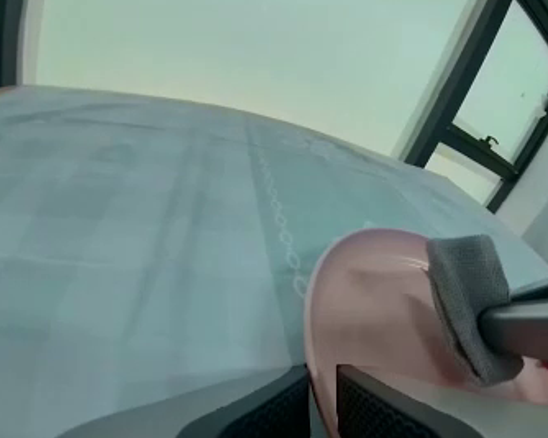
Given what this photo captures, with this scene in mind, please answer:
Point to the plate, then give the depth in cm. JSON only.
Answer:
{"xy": [373, 299], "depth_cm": 15.8}

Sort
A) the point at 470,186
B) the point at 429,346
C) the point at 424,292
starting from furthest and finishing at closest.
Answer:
the point at 470,186, the point at 424,292, the point at 429,346

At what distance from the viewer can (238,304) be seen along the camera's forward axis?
0.146 m

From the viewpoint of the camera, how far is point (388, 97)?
35.91 inches

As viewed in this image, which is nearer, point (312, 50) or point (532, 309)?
point (532, 309)

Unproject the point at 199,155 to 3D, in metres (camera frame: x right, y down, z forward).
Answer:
(-0.094, -0.080, 0.310)

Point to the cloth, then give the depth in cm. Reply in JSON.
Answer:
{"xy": [465, 296], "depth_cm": 11.2}

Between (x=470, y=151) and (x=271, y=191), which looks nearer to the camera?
(x=271, y=191)

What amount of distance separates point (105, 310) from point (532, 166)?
6.337ft

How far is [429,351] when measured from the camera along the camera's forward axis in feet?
0.438

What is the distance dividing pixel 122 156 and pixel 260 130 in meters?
0.282

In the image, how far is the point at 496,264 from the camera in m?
0.110

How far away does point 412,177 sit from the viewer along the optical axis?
55.5 cm

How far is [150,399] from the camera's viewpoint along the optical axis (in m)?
0.091

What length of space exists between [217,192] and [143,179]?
2.81 inches

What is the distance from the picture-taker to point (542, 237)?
102.0cm

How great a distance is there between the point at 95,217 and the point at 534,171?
192.2 centimetres

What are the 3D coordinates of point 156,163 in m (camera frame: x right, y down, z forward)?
(-0.127, -0.061, 0.264)

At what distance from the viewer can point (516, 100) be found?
34.93 inches
